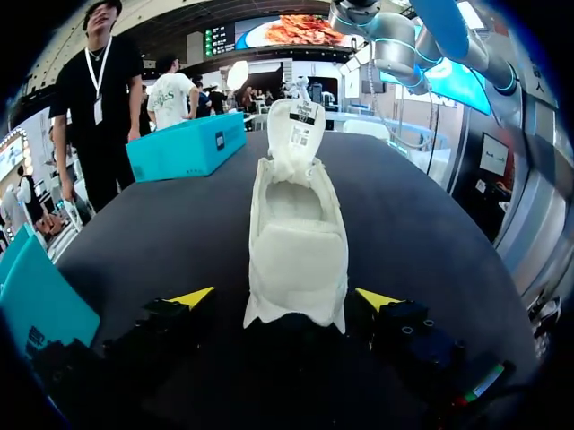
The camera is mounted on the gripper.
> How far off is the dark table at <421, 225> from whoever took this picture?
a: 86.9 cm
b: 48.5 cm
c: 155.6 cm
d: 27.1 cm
d: 27.1 cm
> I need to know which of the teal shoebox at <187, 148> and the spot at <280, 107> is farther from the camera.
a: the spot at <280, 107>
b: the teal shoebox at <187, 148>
b: the teal shoebox at <187, 148>
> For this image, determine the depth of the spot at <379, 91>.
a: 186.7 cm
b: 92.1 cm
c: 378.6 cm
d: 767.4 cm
c: 378.6 cm
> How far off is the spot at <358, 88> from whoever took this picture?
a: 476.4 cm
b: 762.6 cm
a: 476.4 cm
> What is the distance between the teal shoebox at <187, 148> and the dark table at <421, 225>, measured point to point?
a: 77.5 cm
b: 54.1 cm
b: 54.1 cm
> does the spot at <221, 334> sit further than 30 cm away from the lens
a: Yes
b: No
b: No
